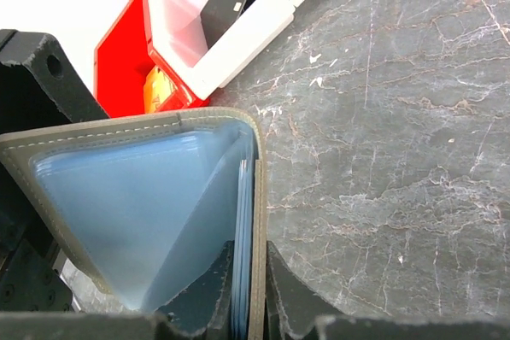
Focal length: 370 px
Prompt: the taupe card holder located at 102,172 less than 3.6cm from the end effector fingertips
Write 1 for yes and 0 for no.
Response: 0

